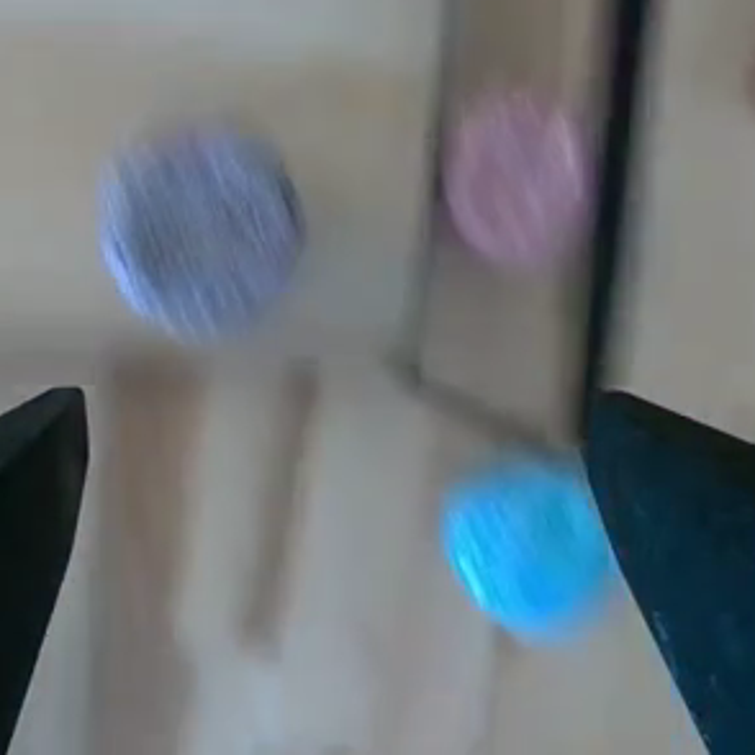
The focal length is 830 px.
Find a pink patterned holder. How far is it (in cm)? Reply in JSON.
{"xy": [520, 168], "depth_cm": 30.5}
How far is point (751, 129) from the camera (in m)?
0.35
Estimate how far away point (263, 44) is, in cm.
29.1
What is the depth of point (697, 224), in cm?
35.4
